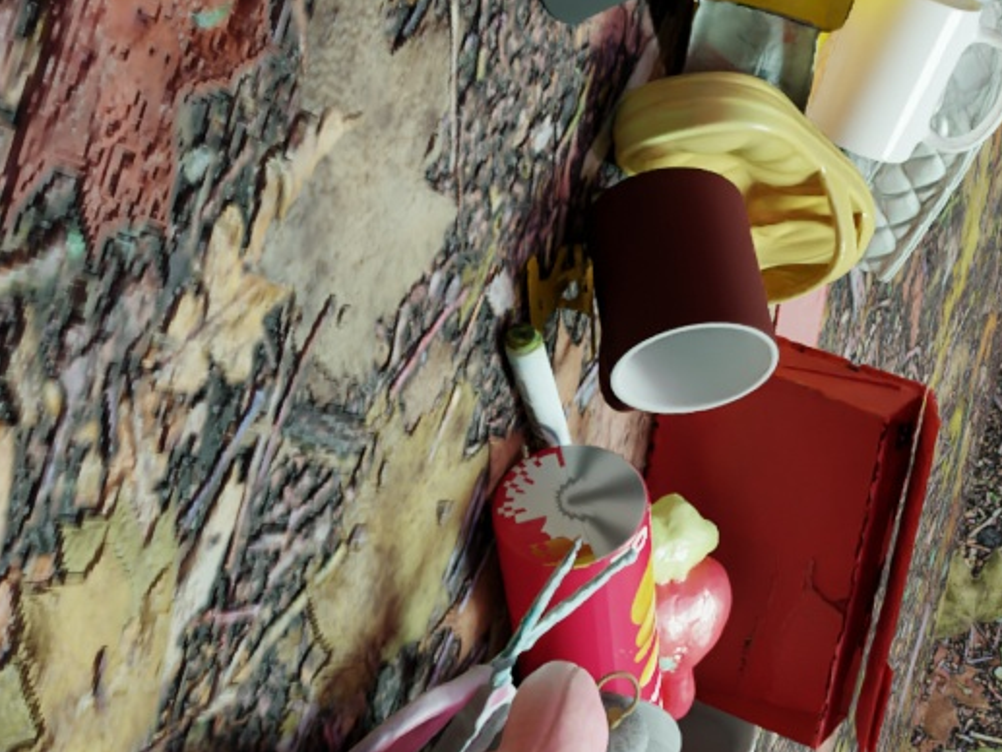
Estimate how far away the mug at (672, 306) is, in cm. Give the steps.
Edges: (682, 167), (682, 413)
Real size ≈ 10.9 cm
Size in pixels = 413 − 167 = 246 px
Focal length ≈ 1780 px
Distance = focal length × real size / size in pixels = 1780 × 10.9 / 246 = 78.9 cm
